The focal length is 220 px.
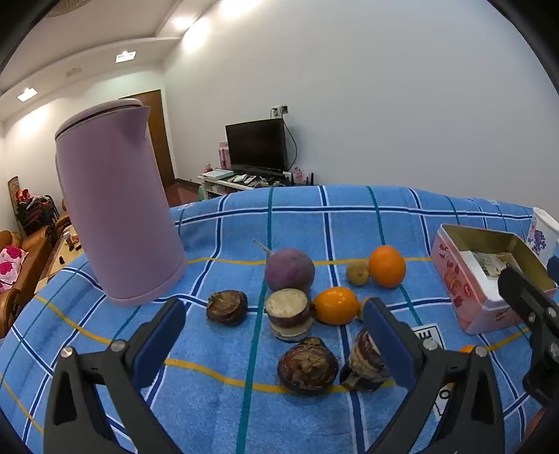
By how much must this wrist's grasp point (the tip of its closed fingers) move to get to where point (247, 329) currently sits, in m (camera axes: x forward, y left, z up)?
(0.053, 0.024, -0.049)

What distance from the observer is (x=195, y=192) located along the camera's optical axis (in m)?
3.396

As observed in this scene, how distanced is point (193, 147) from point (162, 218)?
10.905ft

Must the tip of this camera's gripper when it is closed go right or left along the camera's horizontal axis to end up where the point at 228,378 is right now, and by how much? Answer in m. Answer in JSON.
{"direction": "left", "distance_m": 0.036}

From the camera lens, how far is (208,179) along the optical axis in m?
2.149

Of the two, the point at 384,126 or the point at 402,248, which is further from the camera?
the point at 384,126

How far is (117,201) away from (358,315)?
0.860 feet

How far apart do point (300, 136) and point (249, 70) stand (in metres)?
0.939

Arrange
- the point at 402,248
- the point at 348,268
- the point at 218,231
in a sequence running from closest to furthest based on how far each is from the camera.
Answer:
the point at 348,268
the point at 402,248
the point at 218,231

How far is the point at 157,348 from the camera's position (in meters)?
0.071

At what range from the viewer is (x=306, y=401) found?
0.121 metres

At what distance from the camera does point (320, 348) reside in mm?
141

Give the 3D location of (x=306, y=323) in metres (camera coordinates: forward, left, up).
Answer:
(0.168, -0.027, -0.071)

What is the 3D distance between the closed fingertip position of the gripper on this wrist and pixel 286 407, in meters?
0.088

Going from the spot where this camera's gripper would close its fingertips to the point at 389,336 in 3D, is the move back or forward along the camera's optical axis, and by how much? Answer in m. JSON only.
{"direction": "back", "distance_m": 0.056}

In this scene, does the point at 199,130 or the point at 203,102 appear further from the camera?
the point at 199,130

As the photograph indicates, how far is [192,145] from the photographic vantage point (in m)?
3.015

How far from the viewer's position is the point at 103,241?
17.7 cm

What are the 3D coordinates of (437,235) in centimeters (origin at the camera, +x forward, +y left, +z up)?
(23.0, -22.5, 0.5)

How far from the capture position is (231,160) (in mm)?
2121

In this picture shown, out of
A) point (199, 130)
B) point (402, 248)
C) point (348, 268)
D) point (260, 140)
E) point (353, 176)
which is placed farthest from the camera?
point (199, 130)

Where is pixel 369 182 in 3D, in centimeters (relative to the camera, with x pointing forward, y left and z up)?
(134.1, -66.3, 39.2)

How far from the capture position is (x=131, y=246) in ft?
0.647

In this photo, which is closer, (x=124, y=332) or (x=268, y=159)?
(x=124, y=332)

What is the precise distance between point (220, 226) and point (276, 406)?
254 millimetres

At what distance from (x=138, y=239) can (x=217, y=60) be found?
2.722 m

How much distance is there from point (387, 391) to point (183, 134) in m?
3.948
